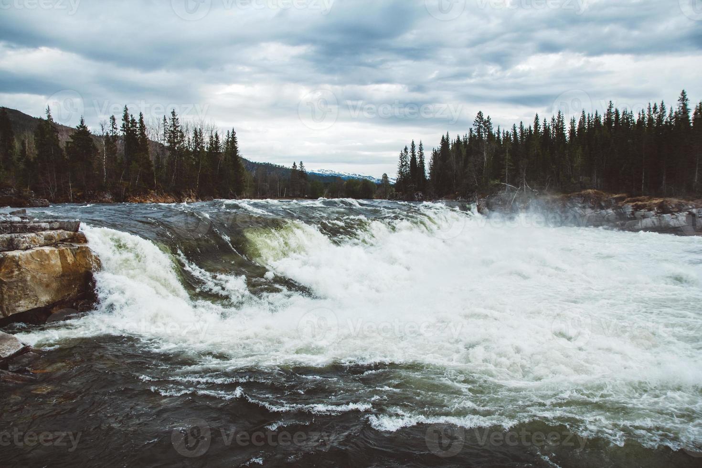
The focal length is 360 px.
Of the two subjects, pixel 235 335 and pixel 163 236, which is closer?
pixel 235 335

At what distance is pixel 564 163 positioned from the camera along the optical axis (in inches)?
2317

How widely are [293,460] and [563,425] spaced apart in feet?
11.2

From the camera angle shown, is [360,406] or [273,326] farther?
[273,326]

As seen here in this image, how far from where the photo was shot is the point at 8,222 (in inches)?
315

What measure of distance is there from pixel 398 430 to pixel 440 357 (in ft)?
7.72

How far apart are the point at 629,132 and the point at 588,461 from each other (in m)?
69.7

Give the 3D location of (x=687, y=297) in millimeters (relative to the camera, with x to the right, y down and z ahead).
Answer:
(9612, 1819, 10258)

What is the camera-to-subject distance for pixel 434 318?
8.77 meters

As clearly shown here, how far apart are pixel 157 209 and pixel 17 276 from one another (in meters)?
11.3

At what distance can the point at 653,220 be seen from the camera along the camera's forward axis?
116ft

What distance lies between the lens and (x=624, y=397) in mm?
5254

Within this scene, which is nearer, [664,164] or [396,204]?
[396,204]

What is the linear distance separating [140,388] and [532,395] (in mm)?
5829

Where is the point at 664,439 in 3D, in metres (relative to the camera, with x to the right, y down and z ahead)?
(3.78, 2.48, 4.33)

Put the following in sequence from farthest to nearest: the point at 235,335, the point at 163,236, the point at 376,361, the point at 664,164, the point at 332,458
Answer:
1. the point at 664,164
2. the point at 163,236
3. the point at 235,335
4. the point at 376,361
5. the point at 332,458

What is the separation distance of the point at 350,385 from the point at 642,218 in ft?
140

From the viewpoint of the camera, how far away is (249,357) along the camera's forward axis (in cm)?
664

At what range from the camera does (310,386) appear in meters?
5.67

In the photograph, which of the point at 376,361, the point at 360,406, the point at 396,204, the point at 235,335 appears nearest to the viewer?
the point at 360,406

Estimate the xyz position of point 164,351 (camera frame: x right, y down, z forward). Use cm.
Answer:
(-350, 221, 674)

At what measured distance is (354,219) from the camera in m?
19.6

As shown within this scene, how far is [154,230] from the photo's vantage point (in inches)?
473
